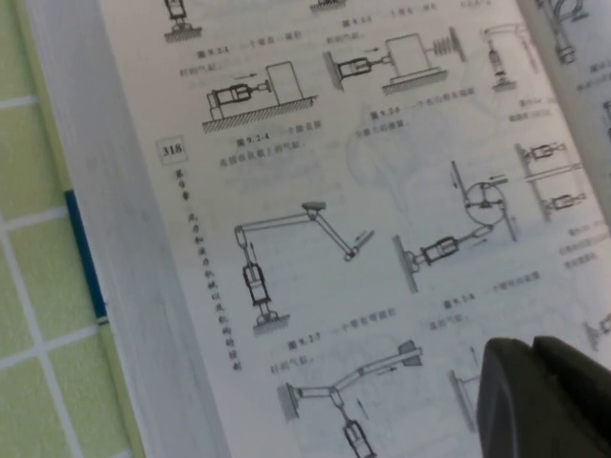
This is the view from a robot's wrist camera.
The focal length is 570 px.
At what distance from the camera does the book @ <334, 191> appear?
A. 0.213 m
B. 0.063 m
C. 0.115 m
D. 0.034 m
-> A
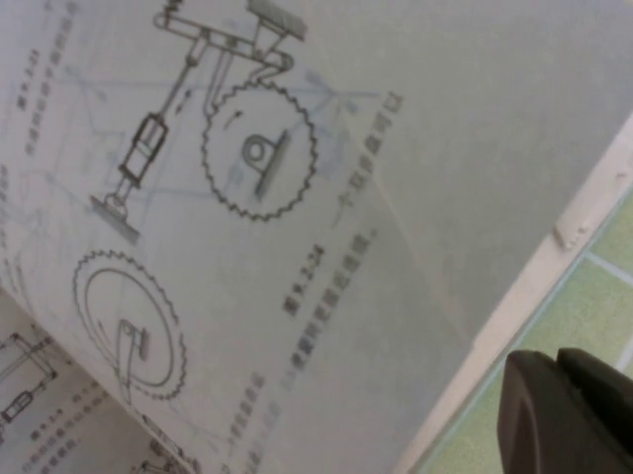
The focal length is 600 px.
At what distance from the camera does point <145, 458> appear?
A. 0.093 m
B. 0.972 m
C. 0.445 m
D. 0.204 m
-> D
